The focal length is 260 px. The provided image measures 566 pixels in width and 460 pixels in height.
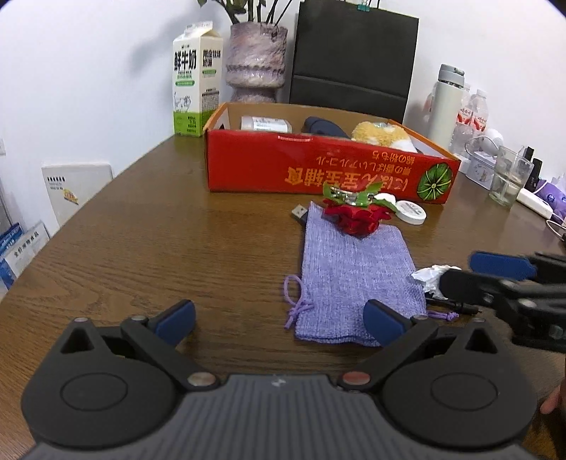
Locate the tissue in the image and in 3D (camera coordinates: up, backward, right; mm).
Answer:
[427,276], at (-30, -176, 112)

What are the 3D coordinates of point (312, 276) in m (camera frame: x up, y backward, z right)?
(-0.028, -0.181, 0.023)

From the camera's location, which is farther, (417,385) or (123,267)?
(123,267)

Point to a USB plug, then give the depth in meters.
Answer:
(300,212), 0.251 meters

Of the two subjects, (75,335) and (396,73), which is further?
(396,73)

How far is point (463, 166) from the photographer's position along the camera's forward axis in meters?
0.498

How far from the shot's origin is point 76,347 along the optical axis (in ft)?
0.219

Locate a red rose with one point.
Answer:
[353,216]

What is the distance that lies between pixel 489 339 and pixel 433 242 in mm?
208

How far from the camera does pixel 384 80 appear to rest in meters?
0.459

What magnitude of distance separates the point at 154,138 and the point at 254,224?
0.628 metres

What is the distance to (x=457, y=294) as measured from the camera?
0.138 meters

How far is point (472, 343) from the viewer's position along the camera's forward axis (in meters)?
0.071

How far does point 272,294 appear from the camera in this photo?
0.588 feet

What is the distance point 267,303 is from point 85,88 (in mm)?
905

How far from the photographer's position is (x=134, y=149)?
70.7 cm

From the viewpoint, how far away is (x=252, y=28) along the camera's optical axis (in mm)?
406

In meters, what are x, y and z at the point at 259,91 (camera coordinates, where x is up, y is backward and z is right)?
(0.309, -0.500, -0.043)

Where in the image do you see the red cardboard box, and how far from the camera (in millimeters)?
(319, 169), 280 millimeters

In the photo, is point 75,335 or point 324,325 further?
point 324,325

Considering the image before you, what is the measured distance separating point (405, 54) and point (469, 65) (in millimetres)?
284
